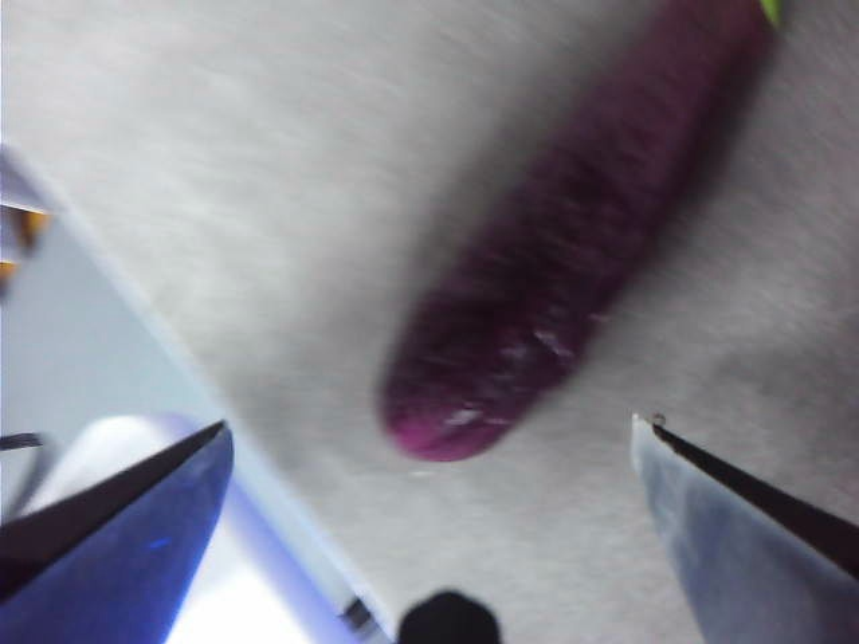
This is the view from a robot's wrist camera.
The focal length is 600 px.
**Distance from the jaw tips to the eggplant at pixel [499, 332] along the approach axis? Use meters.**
0.020 meters

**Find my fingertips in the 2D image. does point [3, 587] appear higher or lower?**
lower

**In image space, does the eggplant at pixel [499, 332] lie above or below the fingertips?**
above

